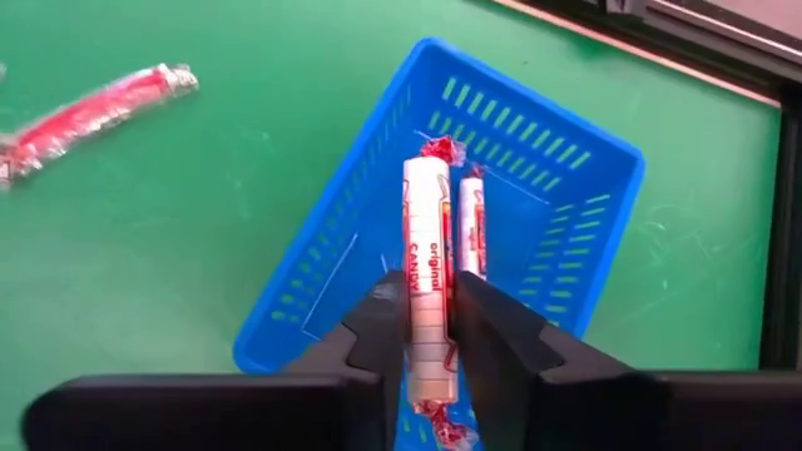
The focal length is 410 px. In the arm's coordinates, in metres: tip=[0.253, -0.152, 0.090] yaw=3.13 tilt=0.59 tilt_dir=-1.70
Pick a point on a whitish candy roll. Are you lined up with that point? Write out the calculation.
Whitish candy roll: pixel (424, 271)
Going straight down, the gripper lands at: (439, 295)
Gap right in the picture ≈ -0.005 m
Gap up in the picture ≈ 0.005 m
Picture right, in the arm's axes = (cos(yaw), sin(yaw)) = (cos(3.13), sin(3.13)) = (-1.000, 0.012)
Picture up, in the arm's axes = (-sin(yaw), cos(yaw)) = (-0.012, -1.000)
Move = gap right × picture right + gap up × picture up = -0.005 × (-1.000, 0.012) + 0.005 × (-0.012, -1.000) = (0.005, -0.005) m
Target = tip + move = (0.253, -0.152) + (0.005, -0.005) = (0.258, -0.157) m
Length of the move = √(0.005² + (-0.005)²) = 0.007 m
Lined up (within 0.02 m)? 0.007 < 0.02, so yes
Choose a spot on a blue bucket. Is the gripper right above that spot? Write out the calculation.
Blue bucket: pixel (351, 251)
Going straight down, the gripper lands at: (439, 295)
Gap right in the picture ≈ -0.027 m
Gap up in the picture ≈ 0.028 m
Picture right, in the arm's axes = (cos(yaw), sin(yaw)) = (cos(3.13), sin(3.13)) = (-1.000, 0.012)
Picture up, in the arm's axes = (-sin(yaw), cos(yaw)) = (-0.012, -1.000)
Move = gap right × picture right + gap up × picture up = -0.027 × (-1.000, 0.012) + 0.028 × (-0.012, -1.000) = (0.027, -0.028) m
Target = tip + move = (0.253, -0.152) + (0.027, -0.028) = (0.280, -0.180) m
Length of the move = √(0.027² + (-0.028)²) = 0.039 m
Lined up (within 0.02 m)? 0.039 ≥ 0.02, so no
